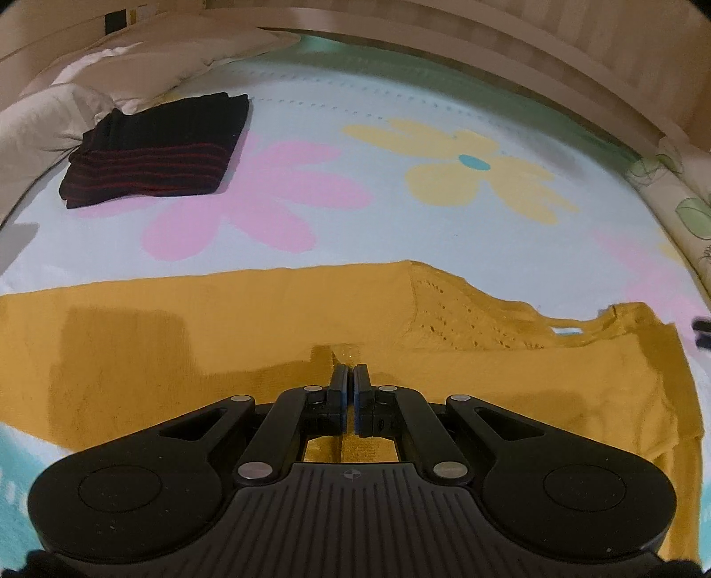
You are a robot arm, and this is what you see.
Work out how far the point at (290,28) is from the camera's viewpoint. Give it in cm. 69.6 cm
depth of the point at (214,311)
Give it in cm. 19.6 cm
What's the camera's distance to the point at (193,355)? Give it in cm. 17.5 cm
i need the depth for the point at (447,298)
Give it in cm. 23.7 cm
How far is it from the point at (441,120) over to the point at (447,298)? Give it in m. 0.401 m
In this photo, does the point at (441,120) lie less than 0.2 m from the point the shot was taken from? no
